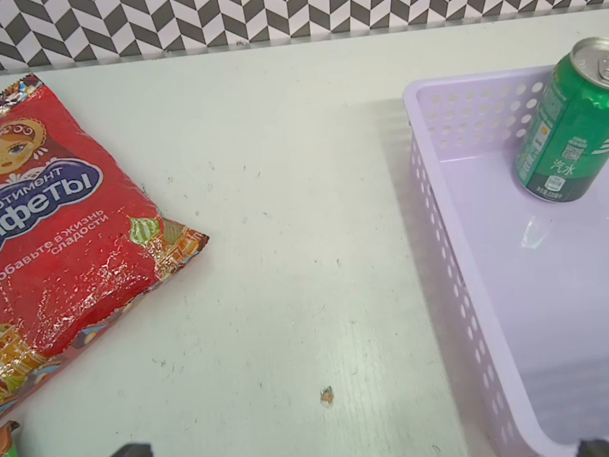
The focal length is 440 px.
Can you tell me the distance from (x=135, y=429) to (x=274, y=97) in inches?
12.19

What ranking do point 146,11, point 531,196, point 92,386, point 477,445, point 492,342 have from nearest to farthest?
point 492,342
point 477,445
point 92,386
point 531,196
point 146,11

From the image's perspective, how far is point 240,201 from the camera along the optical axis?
39.0 centimetres

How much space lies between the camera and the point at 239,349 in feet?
1.049

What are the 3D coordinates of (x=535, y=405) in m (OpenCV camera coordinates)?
(0.153, 0.108, 0.280)

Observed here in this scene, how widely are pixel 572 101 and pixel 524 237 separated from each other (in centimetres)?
10.7

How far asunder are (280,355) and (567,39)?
486mm

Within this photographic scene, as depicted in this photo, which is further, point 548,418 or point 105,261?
point 105,261

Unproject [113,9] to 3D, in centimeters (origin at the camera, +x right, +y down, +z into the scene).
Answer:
(-20.4, -22.4, 48.7)

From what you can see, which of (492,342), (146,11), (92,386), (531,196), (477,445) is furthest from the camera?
(146,11)

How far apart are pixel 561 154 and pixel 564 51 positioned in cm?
24.2

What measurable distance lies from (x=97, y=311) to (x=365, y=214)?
21.0 cm

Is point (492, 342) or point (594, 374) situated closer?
point (492, 342)

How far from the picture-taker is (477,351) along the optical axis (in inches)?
10.93

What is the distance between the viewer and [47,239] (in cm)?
33.3

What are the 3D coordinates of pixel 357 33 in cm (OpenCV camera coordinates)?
(7.1, -22.8, 53.2)

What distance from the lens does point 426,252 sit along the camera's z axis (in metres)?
0.346

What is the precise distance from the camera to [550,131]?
1.057 ft

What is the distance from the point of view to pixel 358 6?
506mm

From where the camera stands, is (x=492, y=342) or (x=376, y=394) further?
(x=376, y=394)

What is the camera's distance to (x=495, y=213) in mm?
359

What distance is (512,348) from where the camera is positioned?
0.300m
